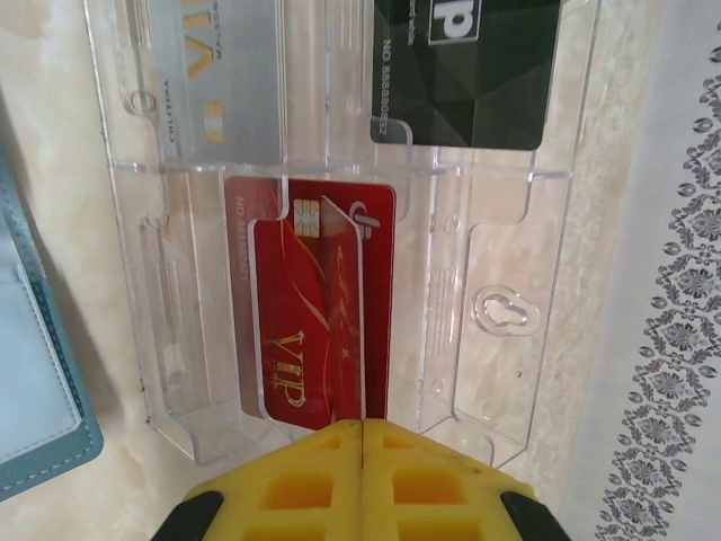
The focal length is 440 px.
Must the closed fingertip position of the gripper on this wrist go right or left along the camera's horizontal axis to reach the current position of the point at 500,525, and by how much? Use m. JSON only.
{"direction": "right", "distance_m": 0.017}

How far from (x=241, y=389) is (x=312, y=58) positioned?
12.7 cm

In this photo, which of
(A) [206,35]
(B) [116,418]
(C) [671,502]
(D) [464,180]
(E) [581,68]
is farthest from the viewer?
(C) [671,502]

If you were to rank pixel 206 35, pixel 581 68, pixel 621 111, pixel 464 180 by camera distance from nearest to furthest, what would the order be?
pixel 206 35 → pixel 464 180 → pixel 581 68 → pixel 621 111

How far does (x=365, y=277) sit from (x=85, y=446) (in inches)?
4.01

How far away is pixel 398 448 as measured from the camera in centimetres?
7.9

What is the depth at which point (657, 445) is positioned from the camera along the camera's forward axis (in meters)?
0.498

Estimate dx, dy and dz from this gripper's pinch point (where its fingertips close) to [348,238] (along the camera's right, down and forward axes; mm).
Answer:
(-4, -46, 31)

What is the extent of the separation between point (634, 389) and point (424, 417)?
345mm

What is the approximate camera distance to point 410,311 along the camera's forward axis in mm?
255

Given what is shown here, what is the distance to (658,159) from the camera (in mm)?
433

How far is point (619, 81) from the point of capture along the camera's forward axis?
1.188 feet

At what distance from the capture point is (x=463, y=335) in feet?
0.982

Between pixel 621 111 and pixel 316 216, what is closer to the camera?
pixel 316 216

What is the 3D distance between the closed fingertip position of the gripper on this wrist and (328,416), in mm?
59

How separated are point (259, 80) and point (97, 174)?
0.201 ft

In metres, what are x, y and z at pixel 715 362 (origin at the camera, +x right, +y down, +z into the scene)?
(0.357, 0.087, 0.440)

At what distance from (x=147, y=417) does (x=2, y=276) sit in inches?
2.88

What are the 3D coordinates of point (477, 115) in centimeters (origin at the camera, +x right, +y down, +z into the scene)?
(3.2, -4.4, 12.1)

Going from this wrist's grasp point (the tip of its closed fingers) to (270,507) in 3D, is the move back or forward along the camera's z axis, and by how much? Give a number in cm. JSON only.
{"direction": "back", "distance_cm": 2.5}

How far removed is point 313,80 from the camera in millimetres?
174

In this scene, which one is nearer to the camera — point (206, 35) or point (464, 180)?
point (206, 35)

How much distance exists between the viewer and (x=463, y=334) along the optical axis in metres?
0.299

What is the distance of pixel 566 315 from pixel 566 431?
17.1 centimetres

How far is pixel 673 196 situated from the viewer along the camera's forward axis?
1.429 feet

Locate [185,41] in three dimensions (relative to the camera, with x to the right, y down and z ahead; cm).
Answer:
(-4.7, -6.3, 11.8)

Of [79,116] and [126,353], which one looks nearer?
[79,116]
